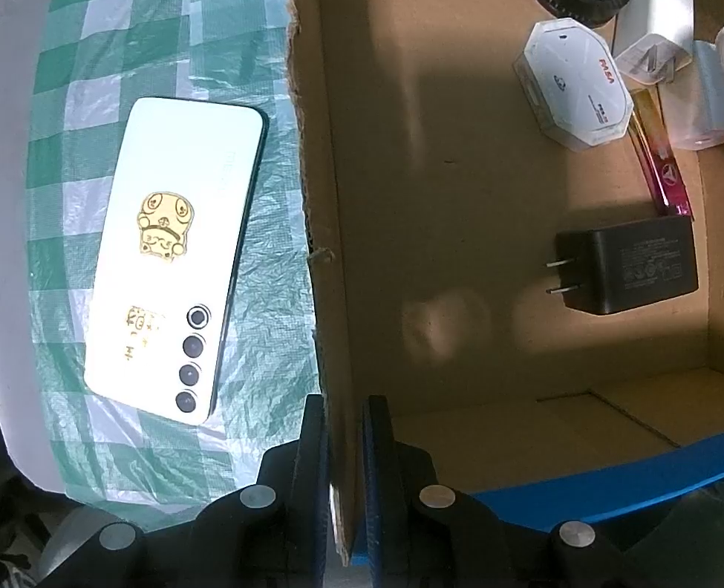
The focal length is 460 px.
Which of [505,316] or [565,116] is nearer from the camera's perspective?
[565,116]

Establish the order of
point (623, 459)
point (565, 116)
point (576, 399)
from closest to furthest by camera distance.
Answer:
point (623, 459) → point (565, 116) → point (576, 399)

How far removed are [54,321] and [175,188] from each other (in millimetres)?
103

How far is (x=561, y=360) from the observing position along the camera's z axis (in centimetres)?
21.3

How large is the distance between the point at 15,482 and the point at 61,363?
0.901m

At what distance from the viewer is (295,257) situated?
20.8 cm

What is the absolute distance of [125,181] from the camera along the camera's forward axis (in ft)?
0.657

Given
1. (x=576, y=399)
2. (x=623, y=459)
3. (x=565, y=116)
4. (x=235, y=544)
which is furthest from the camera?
(x=576, y=399)

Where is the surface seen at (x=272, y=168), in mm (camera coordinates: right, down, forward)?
(-41, -58, 204)

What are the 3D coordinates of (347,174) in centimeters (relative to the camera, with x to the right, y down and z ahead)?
(-0.6, -5.4, 20.3)

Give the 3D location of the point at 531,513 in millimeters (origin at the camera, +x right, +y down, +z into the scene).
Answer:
(49, 63, 114)

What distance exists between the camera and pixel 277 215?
206 mm

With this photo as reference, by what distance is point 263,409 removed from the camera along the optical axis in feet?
0.703

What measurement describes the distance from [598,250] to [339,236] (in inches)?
4.47

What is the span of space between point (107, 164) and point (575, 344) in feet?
0.841

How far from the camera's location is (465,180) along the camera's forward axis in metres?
0.204

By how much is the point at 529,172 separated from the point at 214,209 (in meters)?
0.151

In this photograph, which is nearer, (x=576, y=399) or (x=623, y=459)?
(x=623, y=459)

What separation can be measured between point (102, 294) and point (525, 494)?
0.209 meters

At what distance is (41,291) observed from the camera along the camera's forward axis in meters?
0.207

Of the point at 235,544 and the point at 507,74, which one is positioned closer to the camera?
the point at 235,544

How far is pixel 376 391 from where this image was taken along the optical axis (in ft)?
0.691

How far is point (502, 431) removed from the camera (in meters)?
0.181
